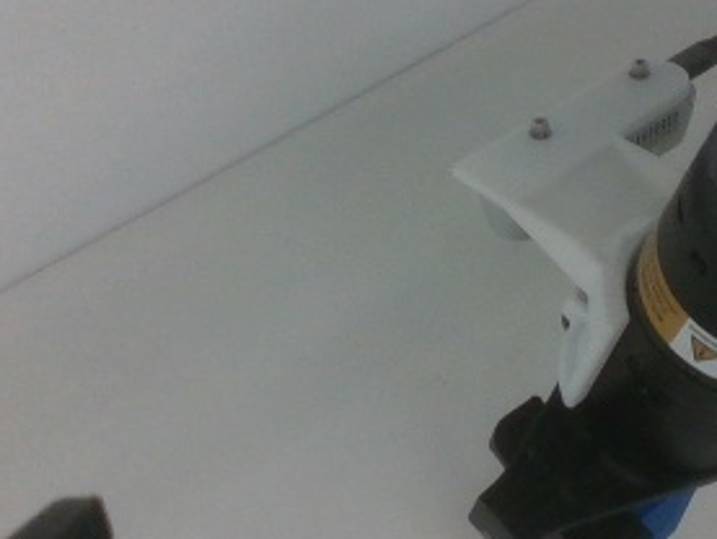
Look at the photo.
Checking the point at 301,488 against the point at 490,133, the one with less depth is the point at 301,488.
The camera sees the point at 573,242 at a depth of 12 inches.
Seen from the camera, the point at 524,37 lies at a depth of 33 inches.
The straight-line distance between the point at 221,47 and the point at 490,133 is 8 inches.
